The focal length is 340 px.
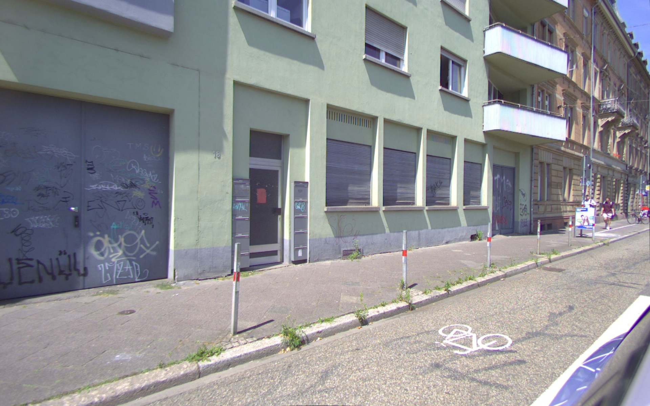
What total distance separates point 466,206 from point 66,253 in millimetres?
11112

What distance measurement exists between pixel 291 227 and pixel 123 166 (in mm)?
3341

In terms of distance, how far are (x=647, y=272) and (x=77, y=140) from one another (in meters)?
11.2

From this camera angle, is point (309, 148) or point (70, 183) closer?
point (70, 183)

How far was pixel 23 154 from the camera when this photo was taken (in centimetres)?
463

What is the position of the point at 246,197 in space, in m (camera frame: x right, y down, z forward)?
(-1.42, -0.04, 6.44)

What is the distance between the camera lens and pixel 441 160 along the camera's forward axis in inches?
442

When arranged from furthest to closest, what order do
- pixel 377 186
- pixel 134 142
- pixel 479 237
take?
pixel 479 237 > pixel 377 186 > pixel 134 142

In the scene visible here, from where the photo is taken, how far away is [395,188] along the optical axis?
9.64 meters

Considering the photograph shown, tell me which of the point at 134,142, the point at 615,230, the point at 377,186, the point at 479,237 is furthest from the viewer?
the point at 615,230

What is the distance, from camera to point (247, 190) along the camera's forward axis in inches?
256

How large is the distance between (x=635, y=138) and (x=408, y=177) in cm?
3540

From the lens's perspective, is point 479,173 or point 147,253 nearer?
point 147,253

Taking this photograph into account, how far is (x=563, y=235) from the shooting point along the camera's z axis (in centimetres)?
1419

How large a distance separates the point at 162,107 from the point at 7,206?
8.08 ft

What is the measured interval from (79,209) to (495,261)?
8.38 metres

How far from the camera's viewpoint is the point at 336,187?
8.21 metres

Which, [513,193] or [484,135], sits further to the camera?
[513,193]

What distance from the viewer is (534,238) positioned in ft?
41.7

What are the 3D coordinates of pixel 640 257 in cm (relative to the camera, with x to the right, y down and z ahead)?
(886, 157, 933)

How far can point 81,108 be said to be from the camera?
16.5 feet

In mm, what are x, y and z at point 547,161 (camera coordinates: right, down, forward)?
(11453, -1802, 16945)

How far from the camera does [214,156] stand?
605 cm
